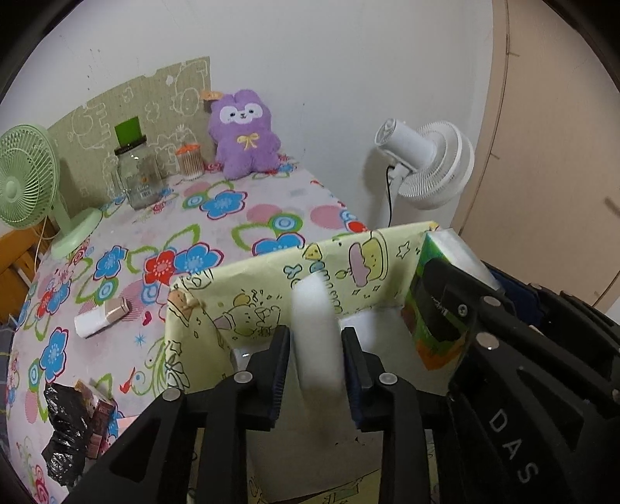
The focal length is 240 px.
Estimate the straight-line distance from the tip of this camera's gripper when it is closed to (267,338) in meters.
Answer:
0.068

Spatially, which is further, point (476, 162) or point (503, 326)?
point (476, 162)

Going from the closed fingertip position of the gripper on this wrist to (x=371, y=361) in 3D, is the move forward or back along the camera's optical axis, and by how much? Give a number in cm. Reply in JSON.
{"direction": "back", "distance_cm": 4.2}

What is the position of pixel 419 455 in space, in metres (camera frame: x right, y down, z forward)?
(0.027, 0.046, 0.042)

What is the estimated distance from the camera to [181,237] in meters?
0.315

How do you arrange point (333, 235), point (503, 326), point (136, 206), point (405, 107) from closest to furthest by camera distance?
1. point (503, 326)
2. point (333, 235)
3. point (136, 206)
4. point (405, 107)

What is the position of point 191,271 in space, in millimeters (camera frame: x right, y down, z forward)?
(-150, 0, 269)

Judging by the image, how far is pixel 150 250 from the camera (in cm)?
29.7

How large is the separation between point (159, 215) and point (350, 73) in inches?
23.49

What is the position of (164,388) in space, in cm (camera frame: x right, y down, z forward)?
(-13.6, 10.8, 16.9)

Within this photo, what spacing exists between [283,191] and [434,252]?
13.10 inches

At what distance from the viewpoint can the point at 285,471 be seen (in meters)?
0.126

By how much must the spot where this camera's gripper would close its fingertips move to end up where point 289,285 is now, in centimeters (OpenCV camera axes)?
(-1.5, -2.6, 2.3)

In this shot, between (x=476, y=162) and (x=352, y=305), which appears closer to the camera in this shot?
(x=352, y=305)

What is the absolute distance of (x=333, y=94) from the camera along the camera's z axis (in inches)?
20.35

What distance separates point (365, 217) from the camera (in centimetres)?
89.6

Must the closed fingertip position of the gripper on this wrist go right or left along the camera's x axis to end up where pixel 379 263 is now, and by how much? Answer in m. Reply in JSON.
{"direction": "right", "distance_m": 0.050}

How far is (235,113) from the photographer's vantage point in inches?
15.59

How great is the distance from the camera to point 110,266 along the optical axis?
0.276 metres

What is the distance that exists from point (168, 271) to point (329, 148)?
0.568m

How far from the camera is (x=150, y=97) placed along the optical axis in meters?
0.334

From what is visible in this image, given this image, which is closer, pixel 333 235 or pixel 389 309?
pixel 389 309

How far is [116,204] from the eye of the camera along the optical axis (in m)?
0.420

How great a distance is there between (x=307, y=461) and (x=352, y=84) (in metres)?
0.768

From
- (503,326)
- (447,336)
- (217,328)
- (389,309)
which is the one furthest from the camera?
(389,309)

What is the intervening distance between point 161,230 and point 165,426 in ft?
1.200

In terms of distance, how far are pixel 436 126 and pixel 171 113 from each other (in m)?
0.707
